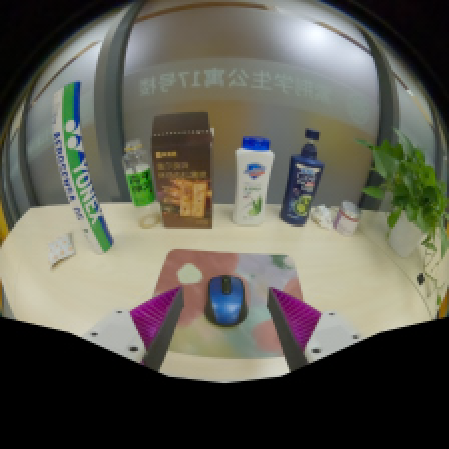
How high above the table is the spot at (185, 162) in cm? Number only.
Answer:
16.2
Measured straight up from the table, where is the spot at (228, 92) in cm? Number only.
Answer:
31.7
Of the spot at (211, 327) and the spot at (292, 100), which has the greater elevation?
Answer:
spot at (292, 100)
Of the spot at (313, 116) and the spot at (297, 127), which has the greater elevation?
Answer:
spot at (313, 116)
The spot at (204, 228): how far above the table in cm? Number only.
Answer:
0.0
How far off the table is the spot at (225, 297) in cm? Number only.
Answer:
3.6
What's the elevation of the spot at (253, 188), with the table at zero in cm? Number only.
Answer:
10.1
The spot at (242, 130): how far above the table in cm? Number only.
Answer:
19.5
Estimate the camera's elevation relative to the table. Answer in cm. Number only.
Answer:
26.4
